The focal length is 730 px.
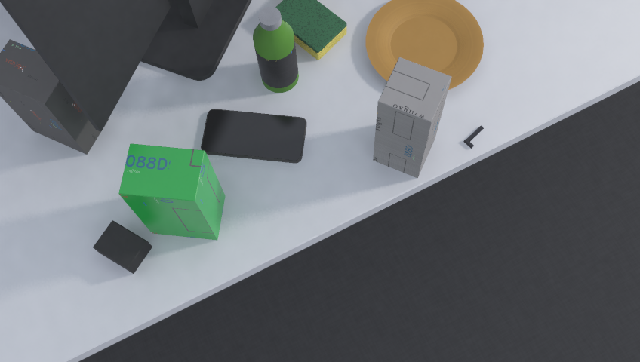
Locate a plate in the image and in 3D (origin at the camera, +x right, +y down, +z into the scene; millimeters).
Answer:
(426,38), at (165, -223, 1142)

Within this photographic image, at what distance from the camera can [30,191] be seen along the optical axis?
1.076 meters

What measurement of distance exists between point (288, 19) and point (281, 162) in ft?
0.753

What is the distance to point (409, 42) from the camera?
1.140 meters

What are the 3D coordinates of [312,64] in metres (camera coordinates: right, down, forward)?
(-0.011, -0.181, 1.137)

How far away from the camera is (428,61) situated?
1127 mm

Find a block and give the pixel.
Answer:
(122, 246)

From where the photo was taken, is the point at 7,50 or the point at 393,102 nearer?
the point at 393,102

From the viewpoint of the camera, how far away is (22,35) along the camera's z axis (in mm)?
1174

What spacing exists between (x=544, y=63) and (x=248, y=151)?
47.2 cm

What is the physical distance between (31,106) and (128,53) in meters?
0.149

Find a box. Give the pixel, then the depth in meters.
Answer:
(173, 191), 0.890 meters

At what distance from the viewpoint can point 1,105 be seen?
3.705ft

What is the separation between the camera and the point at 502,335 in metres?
1.738

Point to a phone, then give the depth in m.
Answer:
[254,136], 1.087 m

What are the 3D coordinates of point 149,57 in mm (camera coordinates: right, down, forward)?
(-265, -192, 1140)

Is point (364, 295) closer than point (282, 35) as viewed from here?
No

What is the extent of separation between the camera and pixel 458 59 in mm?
1122

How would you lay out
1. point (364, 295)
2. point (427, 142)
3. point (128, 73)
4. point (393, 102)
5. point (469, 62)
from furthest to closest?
point (364, 295) → point (469, 62) → point (128, 73) → point (427, 142) → point (393, 102)

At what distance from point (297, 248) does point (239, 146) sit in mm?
175

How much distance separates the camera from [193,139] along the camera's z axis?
1097 mm
